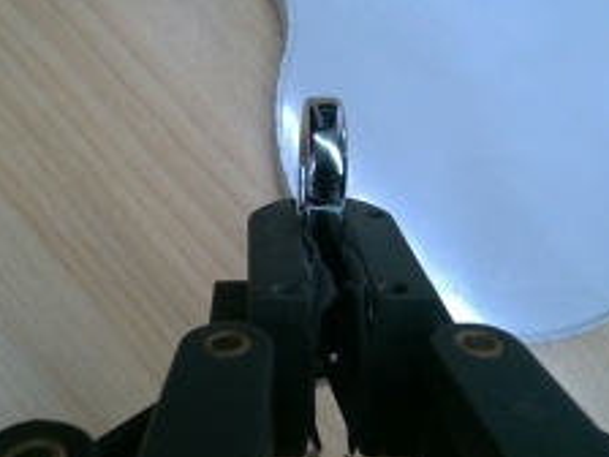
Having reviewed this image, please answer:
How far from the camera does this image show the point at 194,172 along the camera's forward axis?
0.229 metres

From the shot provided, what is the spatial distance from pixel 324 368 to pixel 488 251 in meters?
0.143

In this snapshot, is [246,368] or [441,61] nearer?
[246,368]

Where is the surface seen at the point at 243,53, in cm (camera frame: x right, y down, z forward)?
(-2.5, -7.2, 23.9)

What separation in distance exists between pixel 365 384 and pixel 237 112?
0.172 meters

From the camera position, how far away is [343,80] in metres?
0.228

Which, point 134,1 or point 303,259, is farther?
point 134,1

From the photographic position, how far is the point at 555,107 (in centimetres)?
23.6

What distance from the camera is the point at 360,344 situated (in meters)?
0.082

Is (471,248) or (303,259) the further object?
(471,248)

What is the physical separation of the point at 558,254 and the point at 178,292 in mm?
142

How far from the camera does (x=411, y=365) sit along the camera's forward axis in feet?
0.263

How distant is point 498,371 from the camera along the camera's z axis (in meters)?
0.068

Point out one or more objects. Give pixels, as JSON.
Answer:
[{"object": "small silver ring", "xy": [322, 156]}]

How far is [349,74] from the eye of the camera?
0.229 m

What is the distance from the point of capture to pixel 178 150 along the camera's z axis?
0.229 m

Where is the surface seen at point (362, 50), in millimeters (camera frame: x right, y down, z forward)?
(23, -70, 232)

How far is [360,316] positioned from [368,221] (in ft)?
0.084
